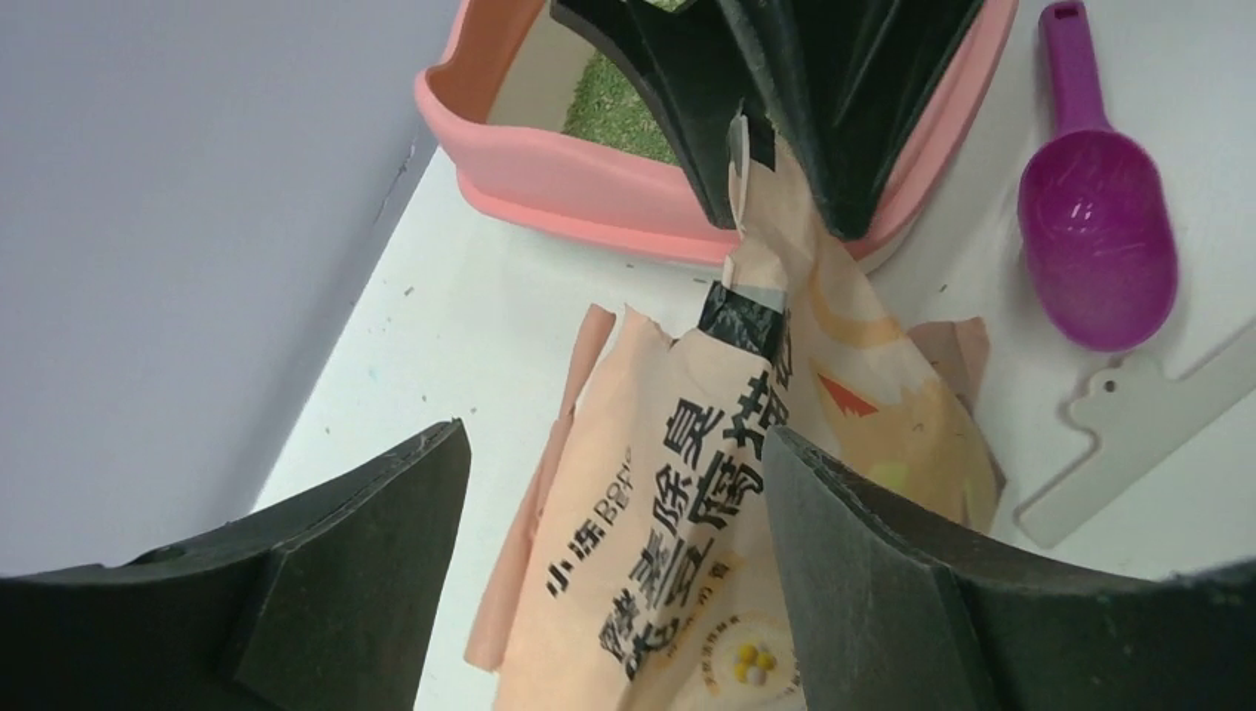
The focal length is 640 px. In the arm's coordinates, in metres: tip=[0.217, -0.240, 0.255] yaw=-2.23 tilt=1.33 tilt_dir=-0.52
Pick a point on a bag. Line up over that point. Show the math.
Bag: at (696, 491)
Spot straight below the gripper: (739, 494)
Error right in the picture ~ -0.013 m
Error up in the picture ~ 0.002 m
Picture right, in the arm's axes = (cos(yaw), sin(yaw)) = (cos(-2.23), sin(-2.23)) = (-0.612, -0.790)
Picture up, in the arm's axes = (-sin(yaw), cos(yaw)) = (0.790, -0.612)
Move = error right * picture right + error up * picture up = -0.013 * (-0.612, -0.790) + 0.002 * (0.790, -0.612) = (0.010, 0.009) m
Target = tip + move = (0.217, -0.240) + (0.010, 0.009) = (0.227, -0.231) m
Length of the move = sqrt(0.010**2 + 0.009**2) = 0.013 m
Already lined up (within 0.02 m)? 0.013 < 0.02, so yes
